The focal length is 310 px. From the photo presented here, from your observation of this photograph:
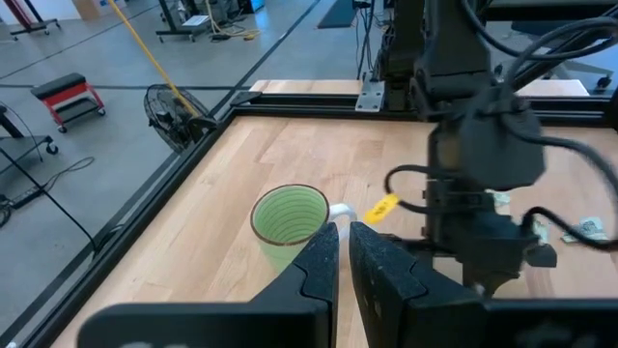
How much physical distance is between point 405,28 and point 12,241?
2456 mm

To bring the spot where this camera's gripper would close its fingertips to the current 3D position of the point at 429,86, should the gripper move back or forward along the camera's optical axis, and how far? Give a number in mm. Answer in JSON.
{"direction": "forward", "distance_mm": 188}

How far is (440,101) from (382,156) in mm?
266

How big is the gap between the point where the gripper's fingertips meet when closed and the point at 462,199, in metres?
0.221

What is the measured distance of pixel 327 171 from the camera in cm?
54.9

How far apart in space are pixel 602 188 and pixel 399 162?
282 millimetres

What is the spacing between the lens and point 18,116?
10.339ft

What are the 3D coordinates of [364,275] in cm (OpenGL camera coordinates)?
(1.4, -2.7, -8.6)

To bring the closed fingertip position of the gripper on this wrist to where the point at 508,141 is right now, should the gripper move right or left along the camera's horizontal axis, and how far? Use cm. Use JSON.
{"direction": "right", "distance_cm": 13.2}

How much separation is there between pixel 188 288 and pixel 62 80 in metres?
3.278

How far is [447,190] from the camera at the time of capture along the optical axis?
0.289 m

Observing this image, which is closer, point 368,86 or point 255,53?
point 368,86

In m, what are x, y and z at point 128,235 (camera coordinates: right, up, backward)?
(-0.284, -0.090, -0.482)

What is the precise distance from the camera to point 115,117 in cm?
293.5

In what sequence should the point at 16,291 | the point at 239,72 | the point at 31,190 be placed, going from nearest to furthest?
the point at 16,291, the point at 31,190, the point at 239,72

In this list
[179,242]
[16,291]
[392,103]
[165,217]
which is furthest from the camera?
[16,291]

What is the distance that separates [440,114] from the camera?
0.283m

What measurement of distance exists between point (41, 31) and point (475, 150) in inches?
307.14

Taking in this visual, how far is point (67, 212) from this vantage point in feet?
6.430

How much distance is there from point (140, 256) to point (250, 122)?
0.366 metres

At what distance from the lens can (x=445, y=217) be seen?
0.958 ft

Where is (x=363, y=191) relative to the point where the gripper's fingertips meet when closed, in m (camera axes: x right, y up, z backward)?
(0.073, -0.004, -0.390)

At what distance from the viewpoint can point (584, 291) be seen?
33.8 centimetres

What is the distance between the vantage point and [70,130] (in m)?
2.848

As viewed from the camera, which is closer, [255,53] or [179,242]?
[179,242]

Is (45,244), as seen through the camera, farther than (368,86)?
Yes

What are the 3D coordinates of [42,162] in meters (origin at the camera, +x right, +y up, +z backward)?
(-2.185, 0.119, -2.505)
